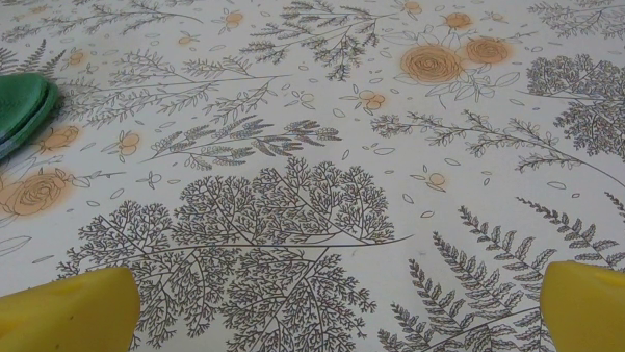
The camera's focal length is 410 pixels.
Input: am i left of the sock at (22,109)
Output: nope
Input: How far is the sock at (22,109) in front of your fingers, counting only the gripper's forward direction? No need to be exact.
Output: Roughly 15 cm ahead of the tips.
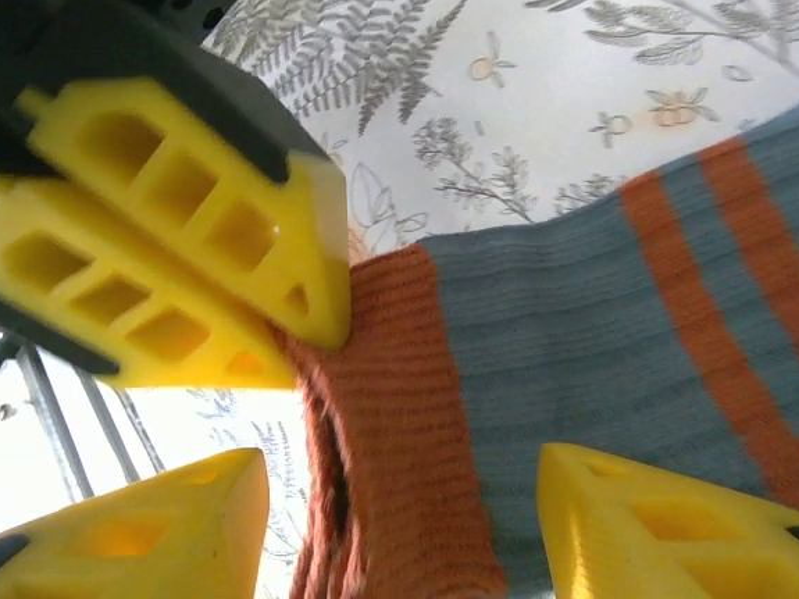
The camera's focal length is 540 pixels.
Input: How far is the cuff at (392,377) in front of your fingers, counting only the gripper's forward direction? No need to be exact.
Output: Roughly 2 cm ahead of the tips.
